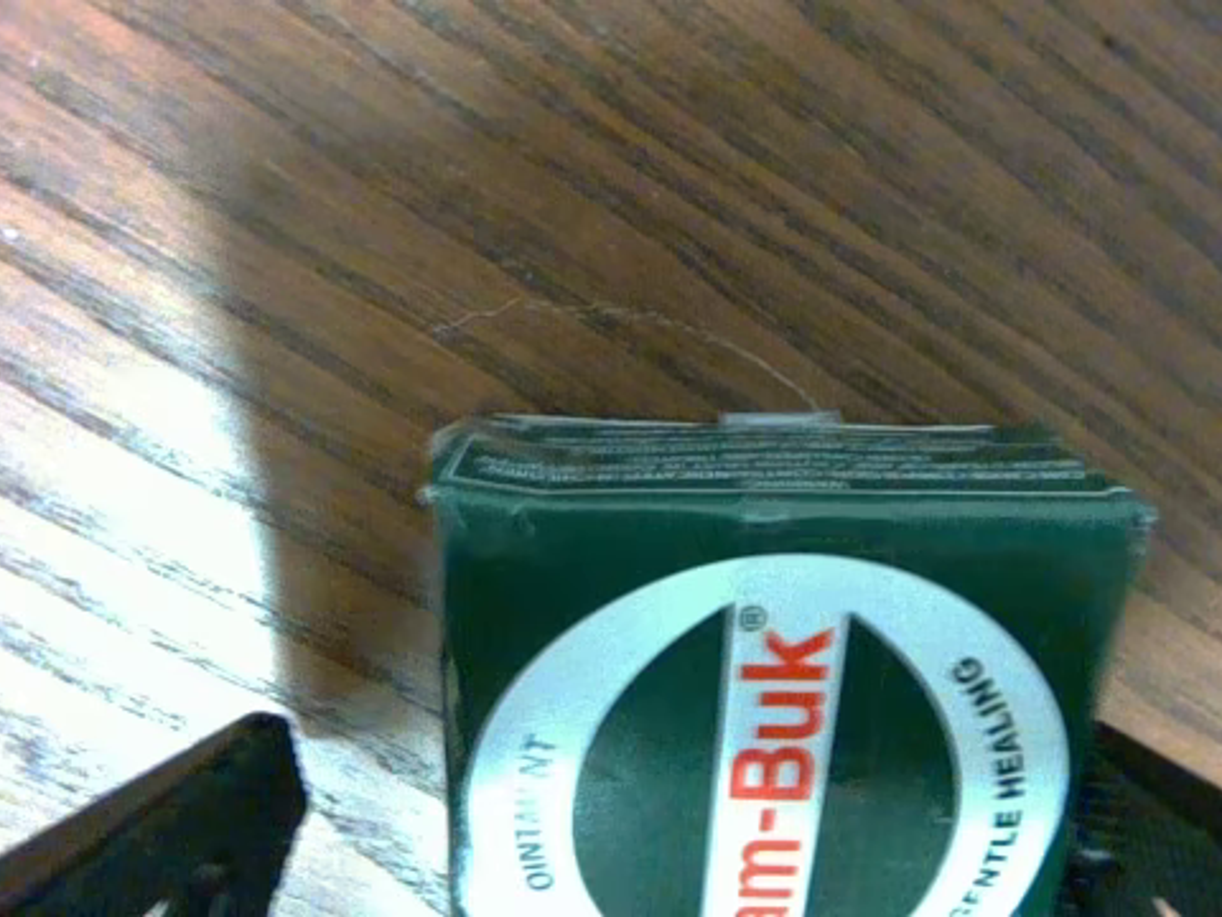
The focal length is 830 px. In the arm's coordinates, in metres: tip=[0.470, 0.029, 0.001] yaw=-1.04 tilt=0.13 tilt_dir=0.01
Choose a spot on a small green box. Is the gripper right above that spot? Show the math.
Small green box: pixel (780, 607)
Going straight down, the gripper lands at: (634, 752)
Error right in the image ≈ 0.011 m
Error up in the image ≈ 0.029 m
Image right, in the arm's axes = (cos(yaw), sin(yaw)) = (cos(-1.04), sin(-1.04)) = (0.506, -0.862)
Image up, in the arm's axes = (-sin(yaw), cos(yaw)) = (0.862, 0.506)
Move = error right × image right + error up × image up = 0.011 × (0.506, -0.862) + 0.029 × (0.862, 0.506) = (0.031, 0.005) m
Goal = tip + move = (0.470, 0.029) + (0.031, 0.005) = (0.501, 0.034) m
Distance to move = √(0.031² + 0.005²) = 0.031 m
Lined up (within 0.02 m)? 0.031 ≥ 0.02, so no
